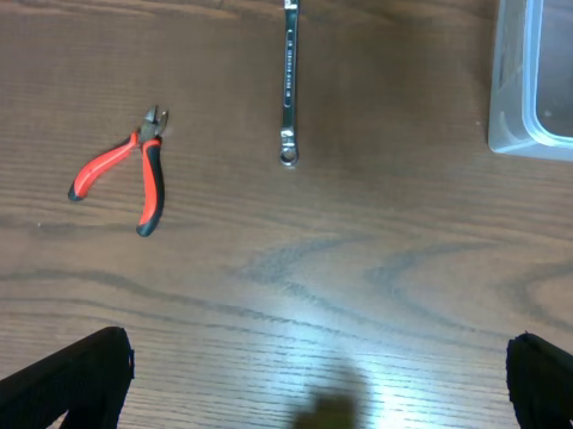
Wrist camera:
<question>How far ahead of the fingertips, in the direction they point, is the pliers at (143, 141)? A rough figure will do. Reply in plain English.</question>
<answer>Moving straight along its axis, the tool tip reaches the level of the pliers at (143, 141) after 26cm.</answer>
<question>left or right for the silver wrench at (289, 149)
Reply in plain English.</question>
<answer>The silver wrench at (289, 149) is positioned to the gripper's left.</answer>
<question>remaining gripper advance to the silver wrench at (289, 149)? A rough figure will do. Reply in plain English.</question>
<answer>Measured along the approach axis, the fingertips are short of the silver wrench at (289, 149) by 25cm.</answer>
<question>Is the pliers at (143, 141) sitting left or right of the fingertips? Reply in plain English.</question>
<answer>To reach the pliers at (143, 141), the hand has to go left.</answer>
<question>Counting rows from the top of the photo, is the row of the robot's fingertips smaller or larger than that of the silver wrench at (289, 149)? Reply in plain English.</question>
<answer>The row number is larger for the robot's fingertips.</answer>
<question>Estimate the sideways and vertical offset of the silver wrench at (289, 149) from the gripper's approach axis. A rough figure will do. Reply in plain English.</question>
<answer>To center the silver wrench at (289, 149) on the tool axis, the gripper moves 3cm left and 2cm down.</answer>
